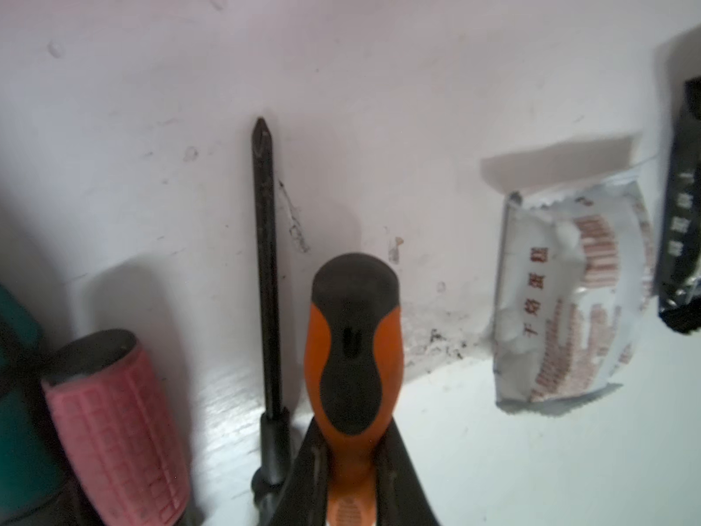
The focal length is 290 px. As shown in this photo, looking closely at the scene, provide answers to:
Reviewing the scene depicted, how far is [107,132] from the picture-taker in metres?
0.072

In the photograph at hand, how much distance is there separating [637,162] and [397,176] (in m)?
0.084

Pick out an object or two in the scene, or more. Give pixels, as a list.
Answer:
- orange-and-black screwdriver handle [352,347]

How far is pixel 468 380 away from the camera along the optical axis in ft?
0.370

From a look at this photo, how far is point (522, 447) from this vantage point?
12.6cm

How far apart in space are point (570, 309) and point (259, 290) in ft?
0.299

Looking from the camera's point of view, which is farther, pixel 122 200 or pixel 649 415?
pixel 649 415

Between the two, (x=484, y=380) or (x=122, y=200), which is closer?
(x=122, y=200)

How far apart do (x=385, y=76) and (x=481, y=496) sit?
15.6 cm

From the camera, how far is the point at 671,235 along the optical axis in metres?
0.106

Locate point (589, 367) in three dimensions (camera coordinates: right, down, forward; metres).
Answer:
(0.073, 0.030, 0.092)

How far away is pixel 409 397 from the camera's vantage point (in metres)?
0.110

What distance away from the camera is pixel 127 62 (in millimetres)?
70

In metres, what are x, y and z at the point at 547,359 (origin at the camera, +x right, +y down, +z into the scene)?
(0.062, 0.028, 0.093)

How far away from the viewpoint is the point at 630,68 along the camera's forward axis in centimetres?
9.3

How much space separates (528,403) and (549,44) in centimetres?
10.2

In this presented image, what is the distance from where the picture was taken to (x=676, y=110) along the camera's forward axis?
9.9 centimetres

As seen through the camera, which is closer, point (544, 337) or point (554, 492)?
point (544, 337)
